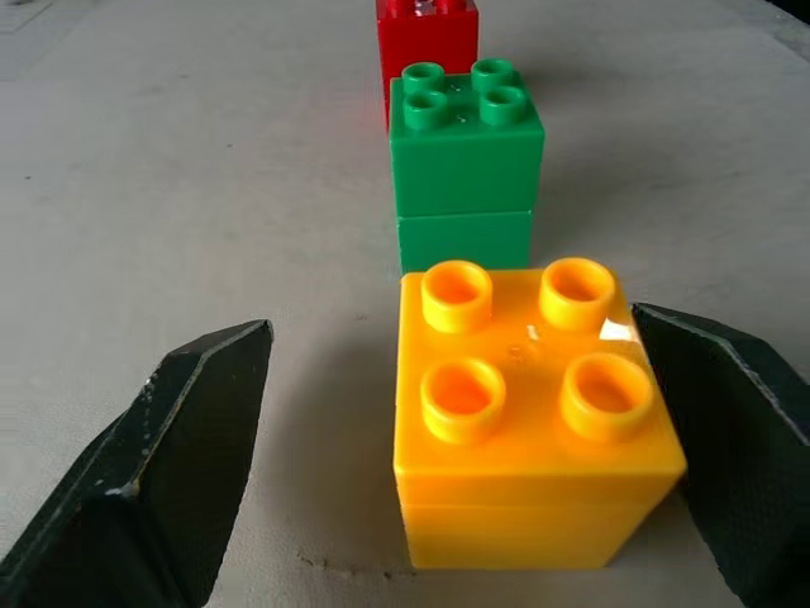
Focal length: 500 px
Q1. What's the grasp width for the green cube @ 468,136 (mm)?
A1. 31 millimetres.

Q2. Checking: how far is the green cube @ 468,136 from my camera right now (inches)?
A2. 4.0 inches.

